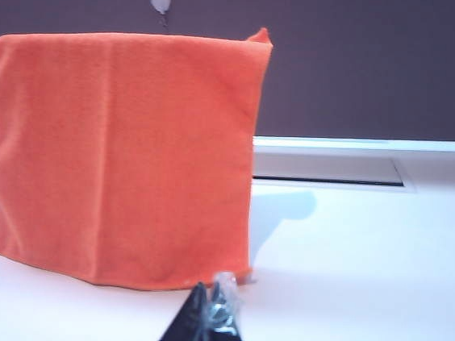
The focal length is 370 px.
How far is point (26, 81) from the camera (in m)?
0.374
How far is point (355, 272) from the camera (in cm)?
36.3
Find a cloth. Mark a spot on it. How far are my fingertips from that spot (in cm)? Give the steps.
Where the fingertips would meet: at (209, 289), depth: about 9.6 cm
Cloth: at (127, 156), depth: about 34.8 cm
Forward = object depth - fingertip depth = 34.8 - 9.6 = 25.2 cm
Right of the fingertips: about -10.1 cm
Down from the fingertips: about -2.7 cm
Distance = sqrt(forward^2 + right^2 + down^2) = sqrt(25.2^2 + (-10.1)^2 + (-2.7)^2) = 27.3 cm
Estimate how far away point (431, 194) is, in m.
0.496
